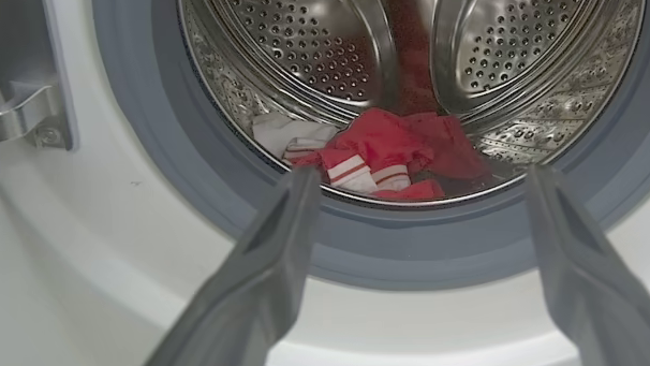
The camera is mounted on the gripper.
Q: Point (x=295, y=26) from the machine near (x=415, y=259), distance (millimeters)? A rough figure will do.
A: Close to 426 millimetres.
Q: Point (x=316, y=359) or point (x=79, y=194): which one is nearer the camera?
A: Point (x=79, y=194) is the nearer one.
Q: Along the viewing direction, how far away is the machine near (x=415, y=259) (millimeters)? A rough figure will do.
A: About 373 millimetres.
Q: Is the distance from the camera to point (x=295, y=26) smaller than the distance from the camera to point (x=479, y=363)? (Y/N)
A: N
